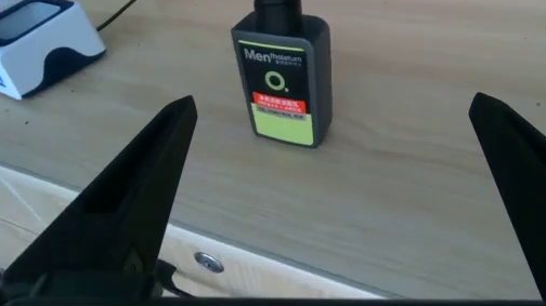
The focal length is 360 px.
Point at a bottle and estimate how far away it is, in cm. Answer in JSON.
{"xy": [281, 36], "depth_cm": 23.4}
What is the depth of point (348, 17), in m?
0.47
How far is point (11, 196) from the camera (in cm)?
36.4
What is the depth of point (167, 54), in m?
0.43
